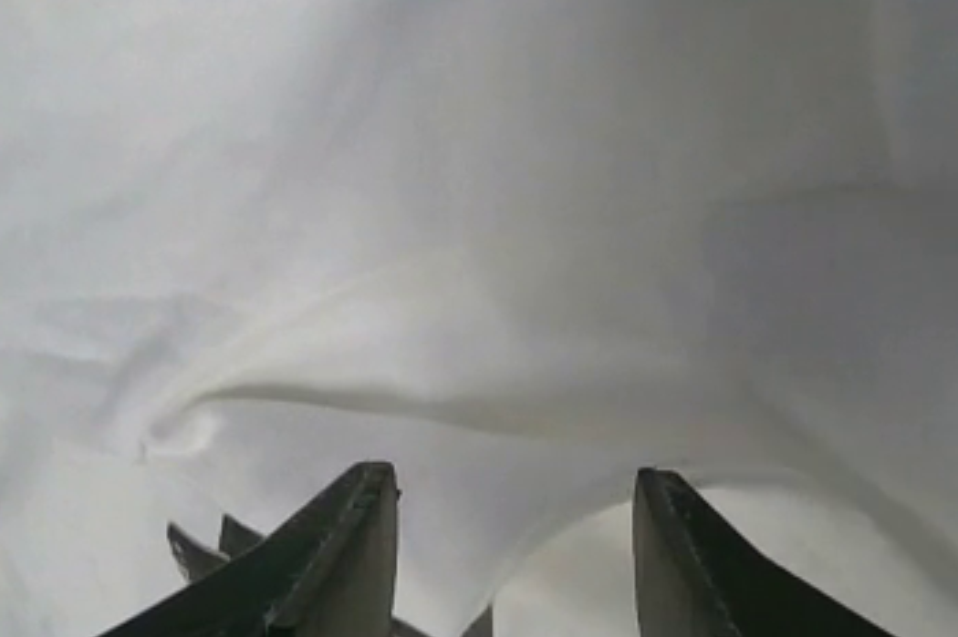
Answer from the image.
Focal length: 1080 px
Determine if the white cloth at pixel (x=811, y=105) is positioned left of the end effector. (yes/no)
No
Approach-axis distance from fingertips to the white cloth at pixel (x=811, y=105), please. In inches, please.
Around 1.3 in to go.
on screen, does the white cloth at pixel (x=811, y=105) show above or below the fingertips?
In the shot, the white cloth at pixel (x=811, y=105) is above the fingertips.
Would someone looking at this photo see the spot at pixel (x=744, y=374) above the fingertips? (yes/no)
Yes.
